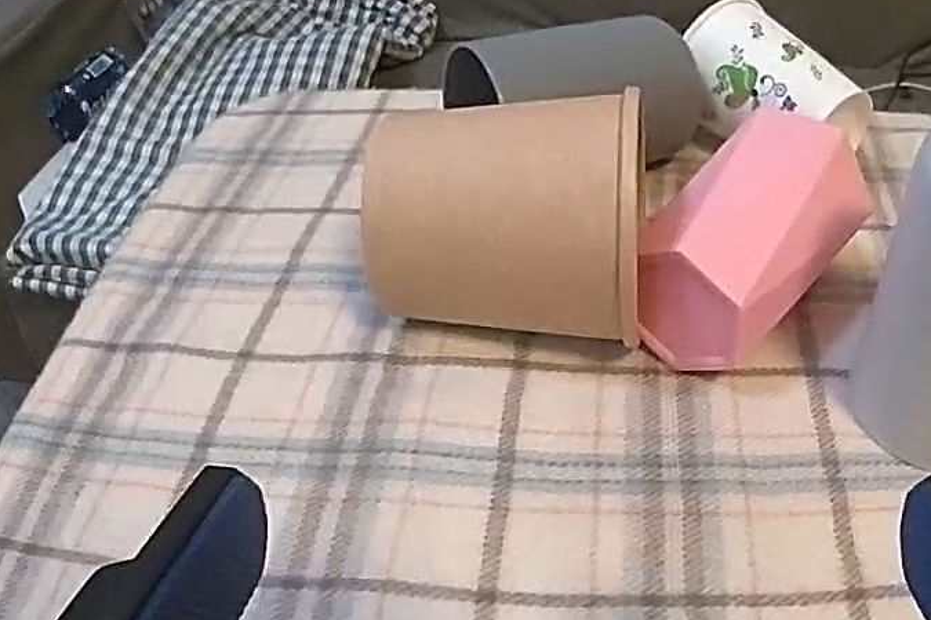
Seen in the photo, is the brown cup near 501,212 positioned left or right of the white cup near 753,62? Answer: left
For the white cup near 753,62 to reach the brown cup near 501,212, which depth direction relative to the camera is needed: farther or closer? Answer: closer
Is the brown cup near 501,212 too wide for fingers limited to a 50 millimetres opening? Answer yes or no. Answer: yes
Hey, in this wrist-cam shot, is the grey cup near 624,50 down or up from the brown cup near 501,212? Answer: up
